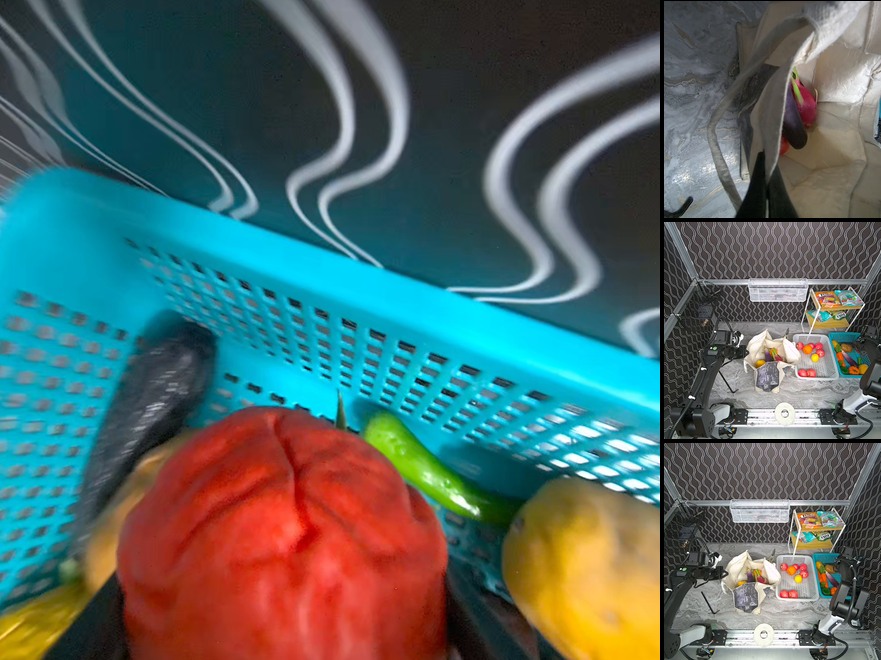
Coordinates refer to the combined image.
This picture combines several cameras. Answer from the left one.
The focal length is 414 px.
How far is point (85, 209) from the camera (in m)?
0.159
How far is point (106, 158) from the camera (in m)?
0.138
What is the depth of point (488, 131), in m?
0.058
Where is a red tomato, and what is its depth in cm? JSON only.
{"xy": [280, 541], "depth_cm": 7.0}
